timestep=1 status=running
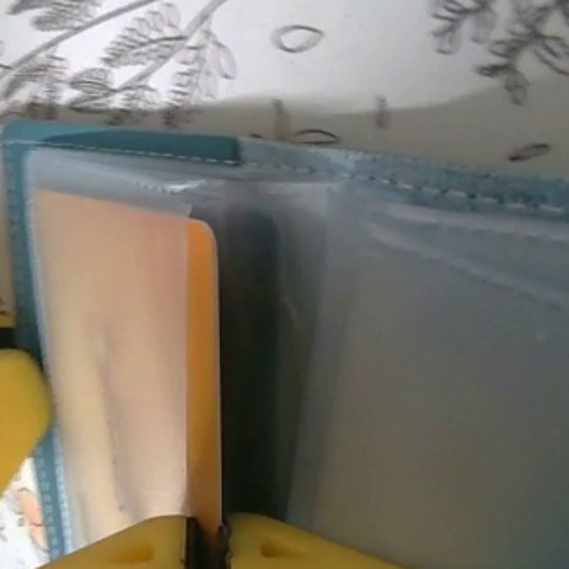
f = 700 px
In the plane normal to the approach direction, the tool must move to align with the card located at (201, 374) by 0.1 centimeters left and 2.5 centimeters up.
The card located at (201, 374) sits 8.5 centimeters from the camera.
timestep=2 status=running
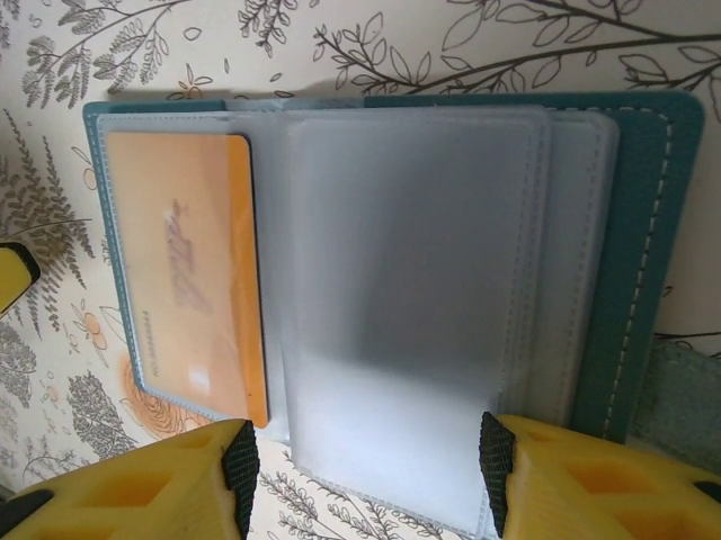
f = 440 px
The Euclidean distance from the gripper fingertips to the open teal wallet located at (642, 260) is 6.2 centimeters.
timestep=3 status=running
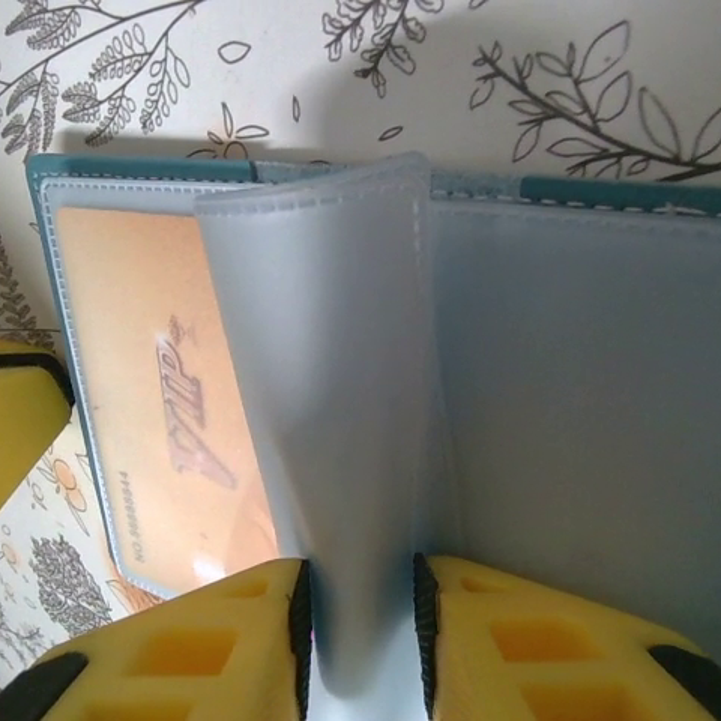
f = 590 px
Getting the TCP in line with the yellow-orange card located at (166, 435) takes 3.9 centimeters left and 0.9 centimeters up.
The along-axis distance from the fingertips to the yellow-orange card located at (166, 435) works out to 3.0 centimeters.
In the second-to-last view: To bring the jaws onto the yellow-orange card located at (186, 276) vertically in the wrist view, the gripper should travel 1.5 centimeters up.
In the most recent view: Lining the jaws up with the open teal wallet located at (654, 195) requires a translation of 3.2 centimeters right and 6.1 centimeters up.
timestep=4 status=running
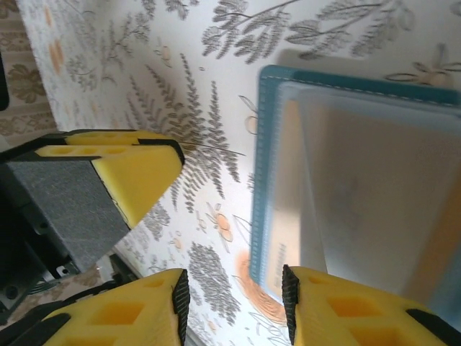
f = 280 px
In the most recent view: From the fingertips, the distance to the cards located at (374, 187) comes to 5.2 centimeters.
